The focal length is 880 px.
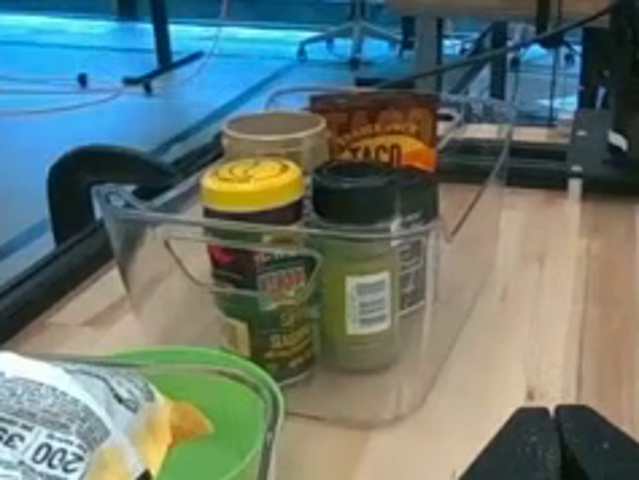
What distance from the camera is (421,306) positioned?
0.477 m

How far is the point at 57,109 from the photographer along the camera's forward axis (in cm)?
431.8

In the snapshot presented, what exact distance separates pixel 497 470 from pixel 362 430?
35.4cm

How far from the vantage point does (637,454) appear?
0.085 metres

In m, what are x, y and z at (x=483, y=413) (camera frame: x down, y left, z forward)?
(0.089, -0.084, 0.435)

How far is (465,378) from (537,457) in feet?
1.280

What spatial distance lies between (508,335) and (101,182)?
364 millimetres

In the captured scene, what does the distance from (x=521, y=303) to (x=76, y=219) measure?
1.214 feet

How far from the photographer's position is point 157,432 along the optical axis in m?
0.269

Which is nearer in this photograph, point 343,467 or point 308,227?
point 343,467

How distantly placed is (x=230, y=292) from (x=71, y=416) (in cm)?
21.9

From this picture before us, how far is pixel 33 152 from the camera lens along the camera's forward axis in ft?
12.508

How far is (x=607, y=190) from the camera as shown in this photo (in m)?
0.715

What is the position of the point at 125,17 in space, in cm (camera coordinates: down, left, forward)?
(-119.5, 101.3, 507.7)

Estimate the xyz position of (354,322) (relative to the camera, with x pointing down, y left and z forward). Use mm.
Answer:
(44, -20, 463)

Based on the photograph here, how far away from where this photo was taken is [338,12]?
473.5 centimetres

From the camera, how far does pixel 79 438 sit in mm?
230

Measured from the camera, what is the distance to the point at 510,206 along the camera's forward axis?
2.312 feet

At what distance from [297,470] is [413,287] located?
0.121m

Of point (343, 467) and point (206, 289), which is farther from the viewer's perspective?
point (206, 289)
